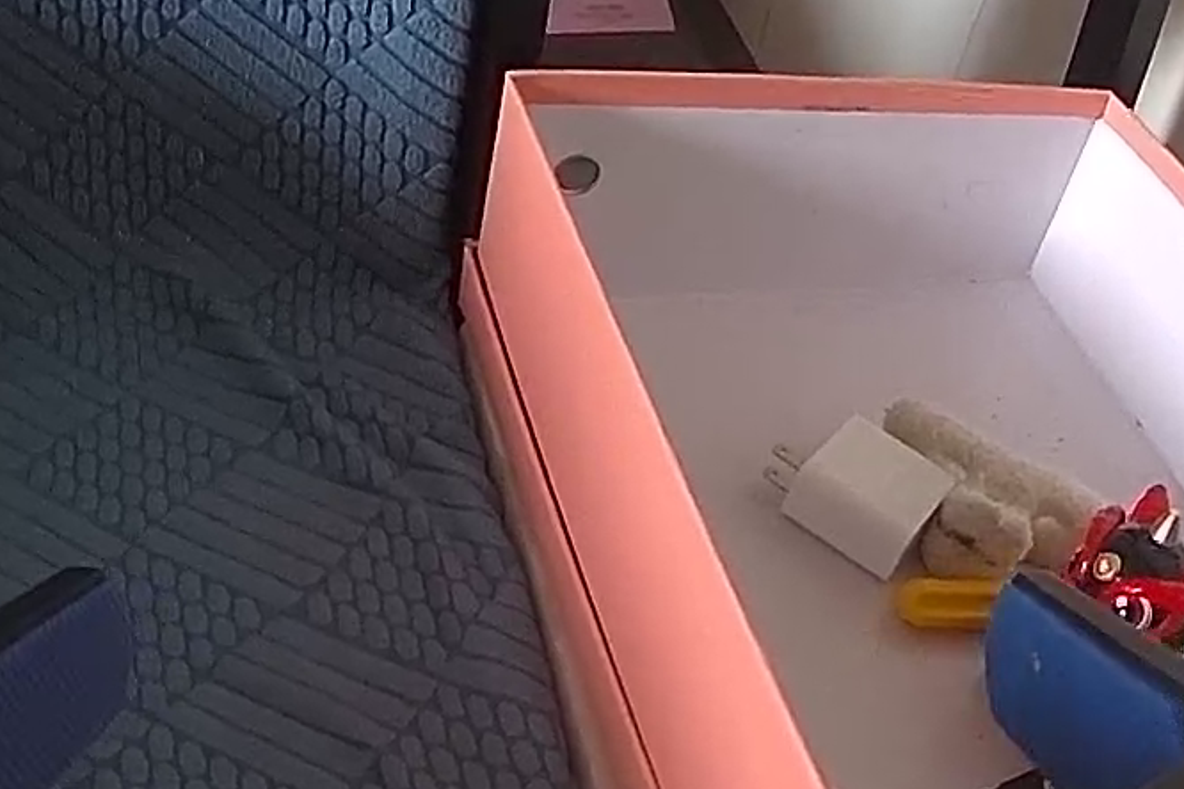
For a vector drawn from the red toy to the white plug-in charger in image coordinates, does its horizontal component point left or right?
Left
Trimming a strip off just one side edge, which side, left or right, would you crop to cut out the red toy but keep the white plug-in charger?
Right
